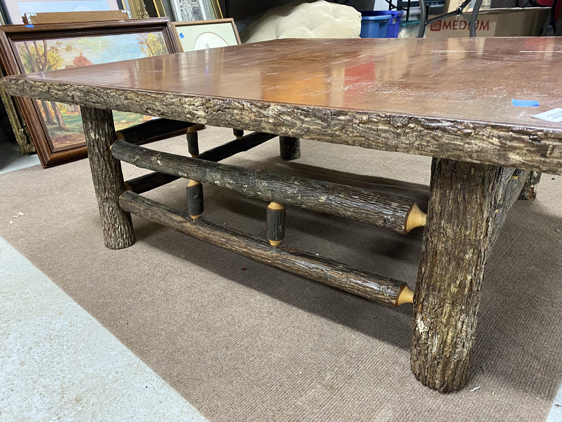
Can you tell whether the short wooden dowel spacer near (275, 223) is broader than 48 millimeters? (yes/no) No.
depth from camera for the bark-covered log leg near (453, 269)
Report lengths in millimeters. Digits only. 865
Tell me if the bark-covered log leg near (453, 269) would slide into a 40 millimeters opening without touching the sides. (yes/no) No.
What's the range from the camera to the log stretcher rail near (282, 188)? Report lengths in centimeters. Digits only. 103.1
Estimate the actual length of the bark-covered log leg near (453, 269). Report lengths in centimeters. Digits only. 34.8
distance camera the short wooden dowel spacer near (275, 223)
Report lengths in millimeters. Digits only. 1054
